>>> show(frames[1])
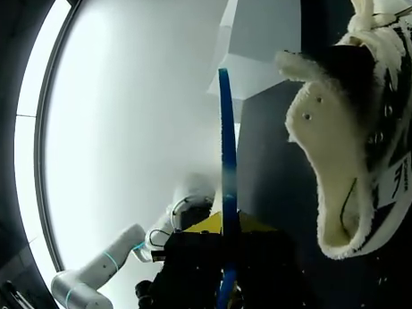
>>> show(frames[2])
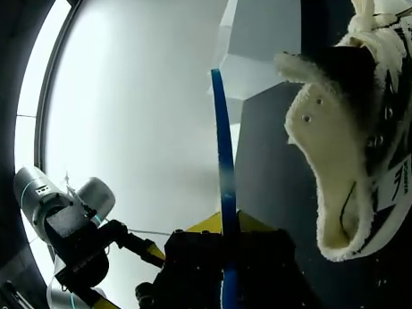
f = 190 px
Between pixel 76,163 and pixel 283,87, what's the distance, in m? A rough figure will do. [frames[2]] 1.8 m
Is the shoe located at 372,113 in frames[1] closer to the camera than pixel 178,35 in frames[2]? Yes
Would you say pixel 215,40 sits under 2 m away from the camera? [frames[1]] Yes
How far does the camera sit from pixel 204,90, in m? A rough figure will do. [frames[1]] 1.4 m
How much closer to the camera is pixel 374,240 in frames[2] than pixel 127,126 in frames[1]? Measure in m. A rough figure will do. 1.4 m
